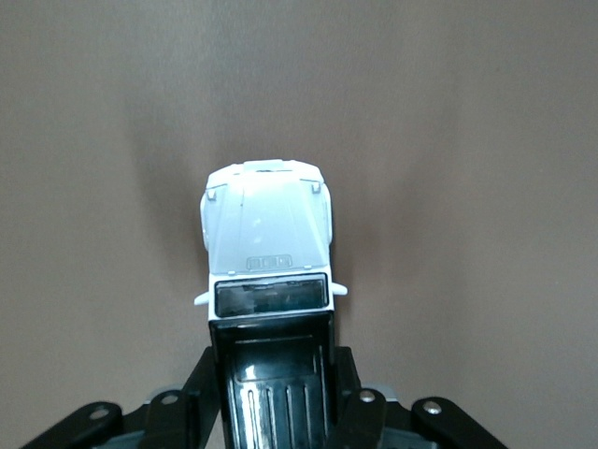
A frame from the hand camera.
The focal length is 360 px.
What's the range from the camera to the white jeep toy at (268, 248)?
Answer: Approximately 133 mm.
Which is at less depth: the spot at pixel (402, 144) or the spot at pixel (253, 176)?
Answer: The spot at pixel (253, 176).
please estimate depth for the spot at pixel (495, 41)
Answer: Approximately 157 mm.
In this photo, does the spot at pixel (367, 153) lie less than 80 mm from the point the shot was taken from?
Answer: No.
